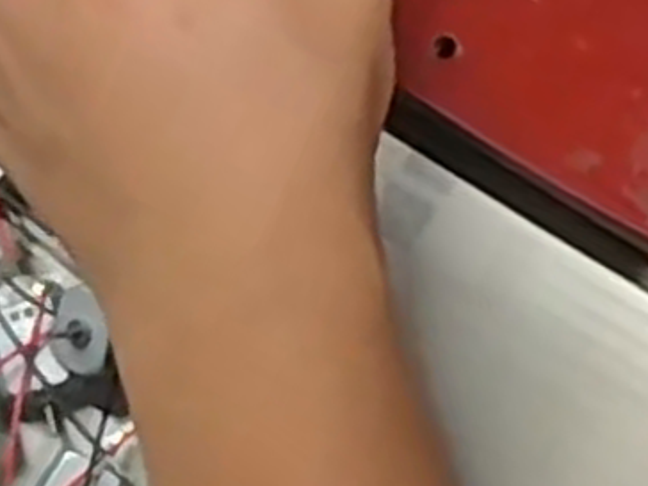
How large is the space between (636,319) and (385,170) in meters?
0.066

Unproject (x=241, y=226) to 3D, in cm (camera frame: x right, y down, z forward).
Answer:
(-1.4, -0.3, 22.1)

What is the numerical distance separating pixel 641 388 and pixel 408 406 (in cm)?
9.4

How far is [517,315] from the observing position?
0.303 m

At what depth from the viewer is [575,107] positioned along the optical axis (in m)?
0.293

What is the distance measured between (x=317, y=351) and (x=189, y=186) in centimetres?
3.5

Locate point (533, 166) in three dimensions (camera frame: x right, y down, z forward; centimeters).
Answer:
(4.5, -1.6, 28.9)

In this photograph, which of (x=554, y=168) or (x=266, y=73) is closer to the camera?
(x=266, y=73)

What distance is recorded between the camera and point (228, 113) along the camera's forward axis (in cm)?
22.5

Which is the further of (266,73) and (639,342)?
(639,342)

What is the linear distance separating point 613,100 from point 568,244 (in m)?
0.036

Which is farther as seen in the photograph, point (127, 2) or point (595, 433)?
point (595, 433)

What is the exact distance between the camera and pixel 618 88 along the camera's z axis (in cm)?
29.3

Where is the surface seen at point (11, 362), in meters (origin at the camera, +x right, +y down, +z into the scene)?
(-0.067, 0.026, 0.281)

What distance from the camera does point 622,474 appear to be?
0.957 feet

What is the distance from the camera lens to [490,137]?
0.291 metres

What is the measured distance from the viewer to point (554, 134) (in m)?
0.291

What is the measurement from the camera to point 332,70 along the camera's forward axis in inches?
9.26

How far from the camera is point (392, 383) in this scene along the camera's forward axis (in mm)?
223

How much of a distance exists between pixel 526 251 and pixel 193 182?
0.110 meters

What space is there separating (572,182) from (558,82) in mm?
23
